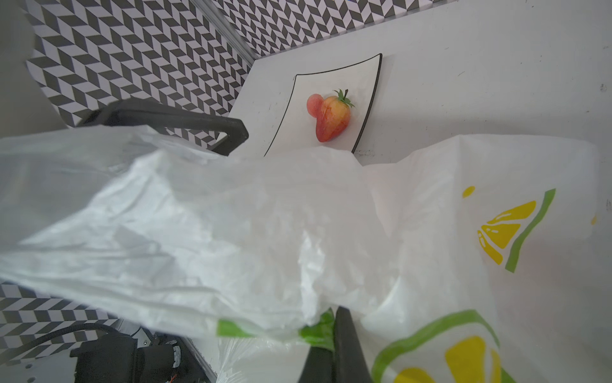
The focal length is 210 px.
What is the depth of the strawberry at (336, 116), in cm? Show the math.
Actual size ≈ 5.5 cm
Opposite edges: (319, 110), (349, 121)
Size in pixels = √((349 − 319)² + (121 − 110)²) = 32 px
Depth = focal length × actual size ÷ size in pixels = 210 × 5.5 ÷ 32 = 36.1 cm
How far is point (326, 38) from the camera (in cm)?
54.5
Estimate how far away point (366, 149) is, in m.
0.349
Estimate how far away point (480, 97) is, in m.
0.289
